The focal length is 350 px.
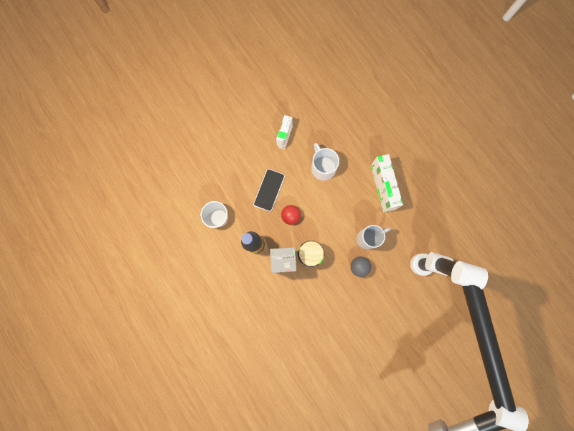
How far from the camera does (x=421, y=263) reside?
109.6cm

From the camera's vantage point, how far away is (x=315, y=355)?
3.684ft

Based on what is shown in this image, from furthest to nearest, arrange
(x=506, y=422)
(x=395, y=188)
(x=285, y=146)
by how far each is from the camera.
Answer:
1. (x=285, y=146)
2. (x=395, y=188)
3. (x=506, y=422)

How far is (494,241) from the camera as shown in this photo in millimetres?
1167

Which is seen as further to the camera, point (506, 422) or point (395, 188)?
point (395, 188)

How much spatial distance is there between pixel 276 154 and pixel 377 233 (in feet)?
1.44

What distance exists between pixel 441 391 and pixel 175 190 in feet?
3.58

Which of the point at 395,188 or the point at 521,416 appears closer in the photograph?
the point at 521,416

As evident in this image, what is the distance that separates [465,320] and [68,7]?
5.984 feet

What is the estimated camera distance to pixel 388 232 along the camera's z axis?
1.18m

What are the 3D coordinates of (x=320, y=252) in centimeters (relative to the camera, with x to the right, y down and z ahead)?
(10.2, 11.3, 106.8)

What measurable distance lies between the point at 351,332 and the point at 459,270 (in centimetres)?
45.2

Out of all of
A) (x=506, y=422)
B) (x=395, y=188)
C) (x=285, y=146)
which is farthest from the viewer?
(x=285, y=146)

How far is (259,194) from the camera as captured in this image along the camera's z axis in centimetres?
119.9

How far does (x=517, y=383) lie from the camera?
1.10m

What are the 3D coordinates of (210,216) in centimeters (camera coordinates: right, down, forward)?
(-26.0, 0.4, 118.7)

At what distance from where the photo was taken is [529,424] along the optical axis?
1079 millimetres

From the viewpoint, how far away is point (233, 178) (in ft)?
4.00

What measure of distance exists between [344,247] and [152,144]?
30.26 inches

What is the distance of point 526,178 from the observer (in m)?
1.20

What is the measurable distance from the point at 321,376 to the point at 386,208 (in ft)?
1.89

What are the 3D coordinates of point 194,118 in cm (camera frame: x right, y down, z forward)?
(-33.5, -35.0, 125.5)
